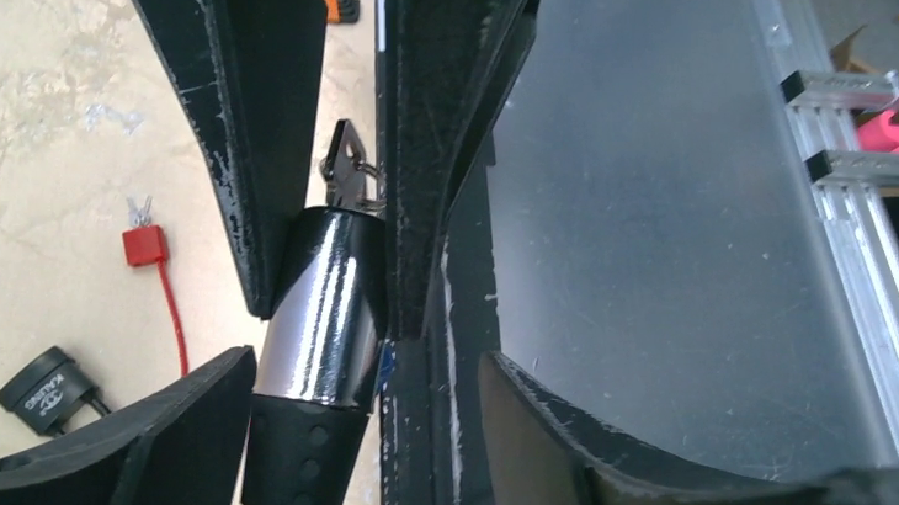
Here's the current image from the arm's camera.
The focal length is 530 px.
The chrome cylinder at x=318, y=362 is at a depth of 3.9 in.
